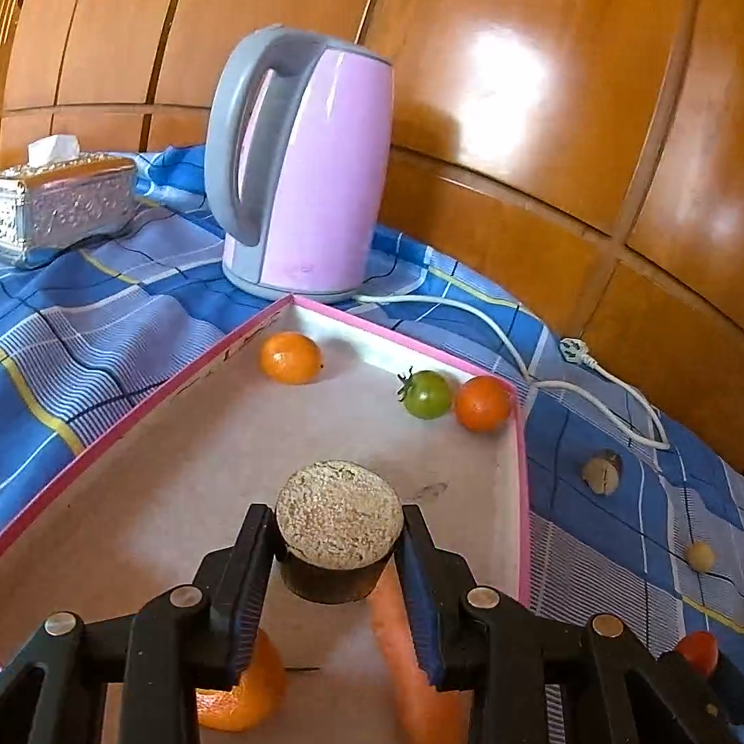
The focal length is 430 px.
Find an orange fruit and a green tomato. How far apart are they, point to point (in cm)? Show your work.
Orange fruit: at (291, 357), depth ≈ 25.7 cm
Green tomato: at (425, 392), depth ≈ 26.2 cm
Gap in the image plane ≈ 8.6 cm
Depth gap = 26.2 − 25.7 = 0.5 cm
Straight-line distance = √(gap in the image plane² + depth gap²) = √(8.6² + 0.5²) = 8.6 cm
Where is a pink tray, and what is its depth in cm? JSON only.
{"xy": [164, 488], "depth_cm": 18.3}
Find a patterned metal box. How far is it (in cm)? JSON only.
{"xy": [38, 211], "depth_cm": 31.3}
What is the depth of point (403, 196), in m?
0.49
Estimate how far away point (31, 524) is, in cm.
12.3
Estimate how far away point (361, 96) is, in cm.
27.6
